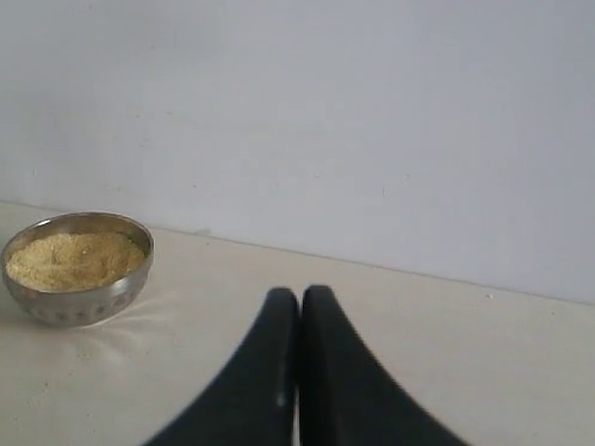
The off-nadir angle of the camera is 59°.
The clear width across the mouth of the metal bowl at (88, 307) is 12.9 cm.
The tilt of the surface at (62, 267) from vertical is 76°.
